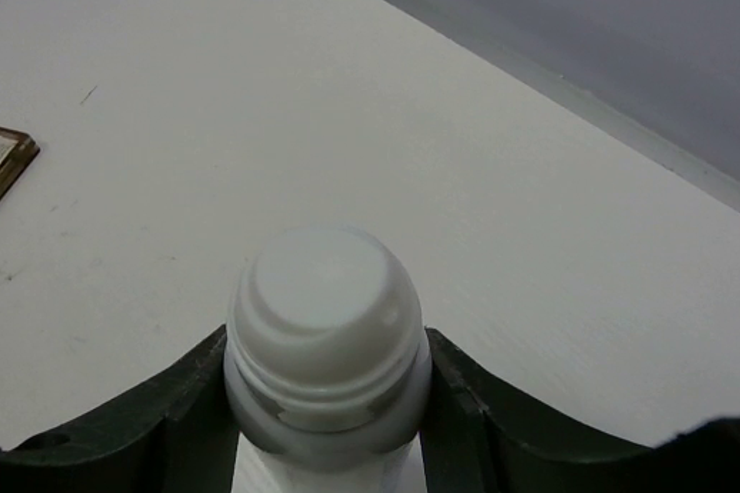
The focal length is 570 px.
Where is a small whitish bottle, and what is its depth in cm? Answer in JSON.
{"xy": [327, 357], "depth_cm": 9.4}
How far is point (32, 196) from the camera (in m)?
0.32
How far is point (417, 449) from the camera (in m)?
0.22
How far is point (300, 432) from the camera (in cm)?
10.5
